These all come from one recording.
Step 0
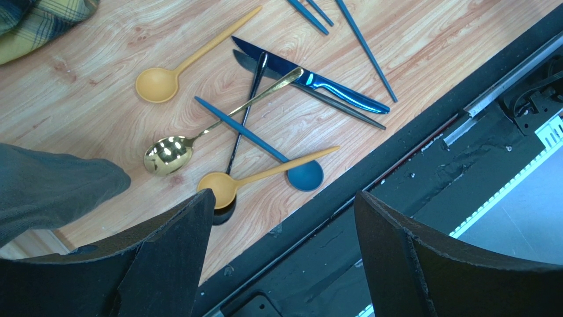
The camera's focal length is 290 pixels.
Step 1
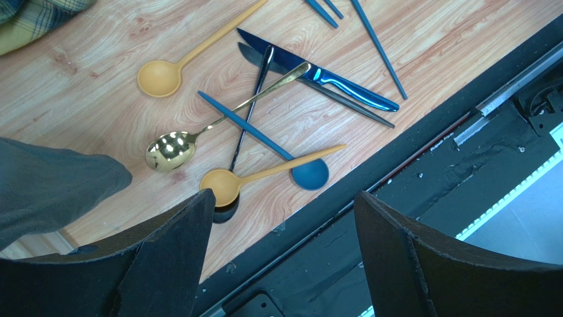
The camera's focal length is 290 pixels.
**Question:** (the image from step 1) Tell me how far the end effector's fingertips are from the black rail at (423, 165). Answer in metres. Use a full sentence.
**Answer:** Measured at the fingertips, my distance to the black rail at (423, 165) is 0.286 m.

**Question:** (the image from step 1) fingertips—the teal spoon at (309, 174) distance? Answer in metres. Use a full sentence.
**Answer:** The Euclidean distance from the gripper fingertips to the teal spoon at (309, 174) is 0.190 m.

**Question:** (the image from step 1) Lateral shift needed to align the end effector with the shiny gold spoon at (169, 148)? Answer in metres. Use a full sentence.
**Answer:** I need to move sideways to line up with the shiny gold spoon at (169, 148), and the move is 0.122 m to the left.

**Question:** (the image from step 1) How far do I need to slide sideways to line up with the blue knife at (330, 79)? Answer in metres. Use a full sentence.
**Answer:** In the left-right direction, the blue knife at (330, 79) is displaced from the claw by 0.053 m to the right.

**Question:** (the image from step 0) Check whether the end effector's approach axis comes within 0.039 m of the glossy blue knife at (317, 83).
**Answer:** No.

